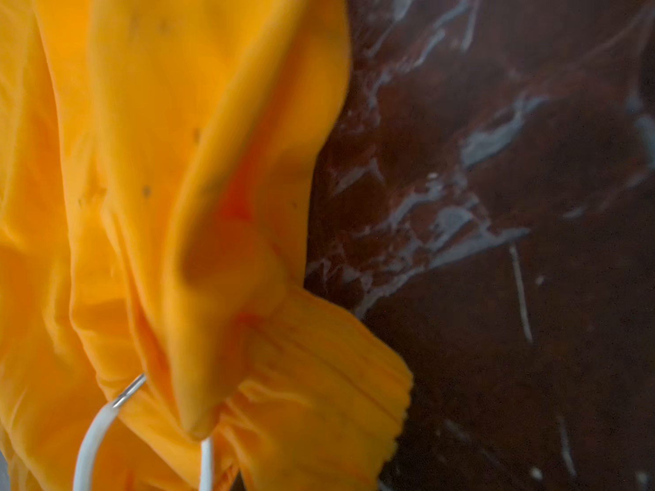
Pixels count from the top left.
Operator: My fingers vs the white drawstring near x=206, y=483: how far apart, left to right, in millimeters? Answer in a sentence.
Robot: The side offset from the fingertips to the white drawstring near x=206, y=483 works out to 30mm left.
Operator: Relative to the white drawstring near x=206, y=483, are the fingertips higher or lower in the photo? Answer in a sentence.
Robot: In the photo, the fingertips appear higher than the white drawstring near x=206, y=483.
